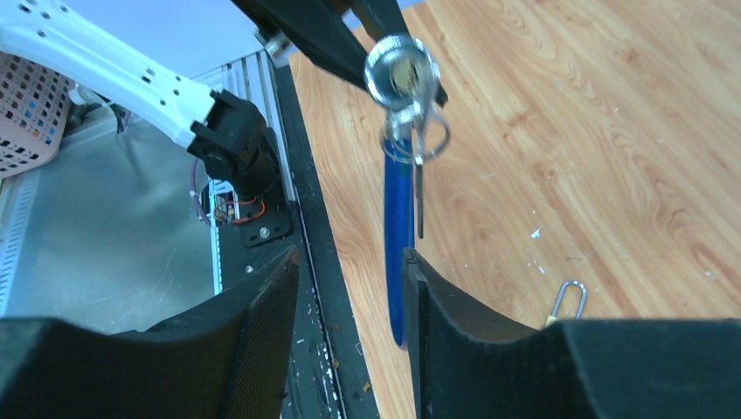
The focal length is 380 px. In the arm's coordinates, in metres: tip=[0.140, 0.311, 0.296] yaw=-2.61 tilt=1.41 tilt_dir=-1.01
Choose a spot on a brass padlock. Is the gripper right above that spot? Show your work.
Brass padlock: at (566, 301)
Where the gripper would land: (418, 364)
Error right in the image ≈ 0.156 m
Error up in the image ≈ 0.054 m
Image right, in the arm's axes = (cos(yaw), sin(yaw)) = (cos(-2.61), sin(-2.61)) = (-0.862, -0.507)
Image up, in the arm's axes = (-sin(yaw), cos(yaw)) = (0.507, -0.862)
Move = error right · image right + error up · image up = 0.156 · (-0.862, -0.507) + 0.054 · (0.507, -0.862) = (-0.107, -0.126) m
Goal = tip + move = (0.140, 0.311) + (-0.107, -0.126) = (0.033, 0.185) m
Distance to move = √((-0.107)² + (-0.126)²) = 0.165 m
Lined up (within 0.02 m)? 0.165 ≥ 0.02, so no
